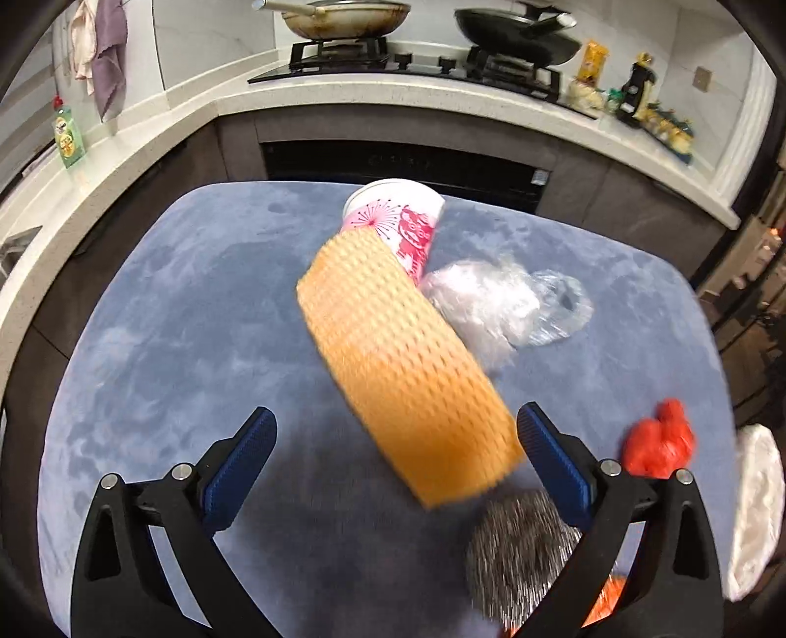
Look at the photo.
Do you know how wide the yellow waffle-textured sponge cloth at (397, 363) is?
Roughly 61 millimetres

From where the camera stands, is the steel wool ball at (520, 554) or the tipped pink-and-white paper cup at (397, 222) closer?
The steel wool ball

